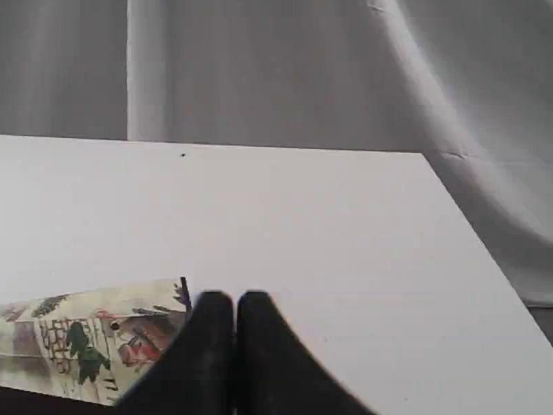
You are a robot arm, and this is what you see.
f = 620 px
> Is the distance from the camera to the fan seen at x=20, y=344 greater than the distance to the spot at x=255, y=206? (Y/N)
N
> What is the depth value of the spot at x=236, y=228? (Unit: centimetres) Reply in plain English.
The camera sees the spot at x=236, y=228 at a depth of 52.9 centimetres.
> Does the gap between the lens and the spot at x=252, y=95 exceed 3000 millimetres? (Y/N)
N
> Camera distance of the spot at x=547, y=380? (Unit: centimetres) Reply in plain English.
The range from the camera to the spot at x=547, y=380 is 41.5 centimetres.
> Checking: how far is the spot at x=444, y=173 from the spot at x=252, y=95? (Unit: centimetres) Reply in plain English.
The direct distance between the spot at x=444, y=173 and the spot at x=252, y=95 works out to 49.6 centimetres.
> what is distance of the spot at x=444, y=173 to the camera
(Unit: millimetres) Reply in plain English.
The depth of the spot at x=444, y=173 is 1517 millimetres.
